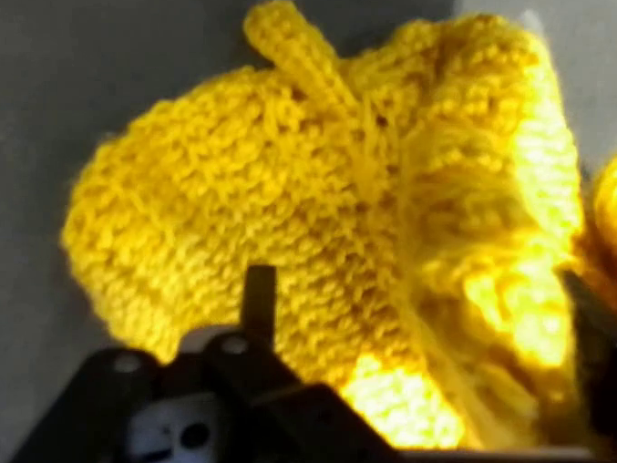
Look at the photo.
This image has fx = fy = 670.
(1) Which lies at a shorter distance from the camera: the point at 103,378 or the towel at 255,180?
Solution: the point at 103,378
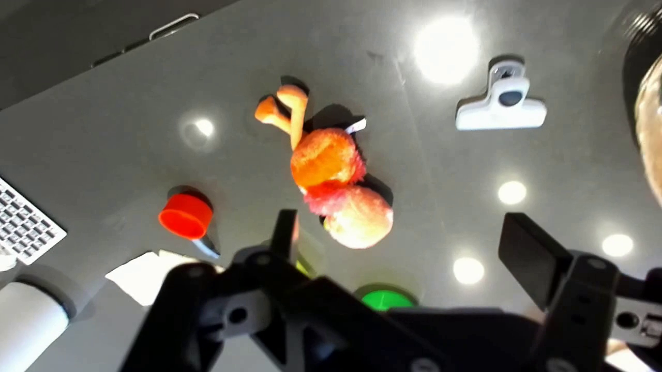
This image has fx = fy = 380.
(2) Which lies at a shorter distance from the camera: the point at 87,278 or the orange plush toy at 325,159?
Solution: the orange plush toy at 325,159
